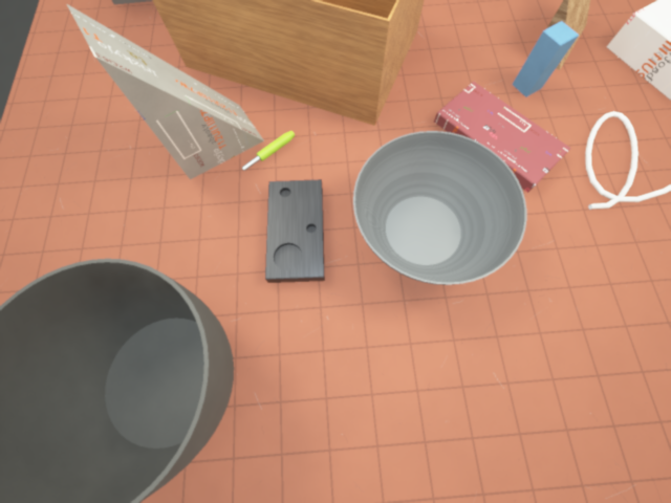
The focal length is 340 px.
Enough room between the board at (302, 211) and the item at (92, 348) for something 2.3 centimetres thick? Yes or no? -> Yes
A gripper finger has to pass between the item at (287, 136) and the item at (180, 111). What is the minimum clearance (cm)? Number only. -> 1.0
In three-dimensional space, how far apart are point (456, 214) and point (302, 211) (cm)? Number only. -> 12.4
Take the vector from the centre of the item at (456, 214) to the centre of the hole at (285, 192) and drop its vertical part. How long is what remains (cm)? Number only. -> 11.5
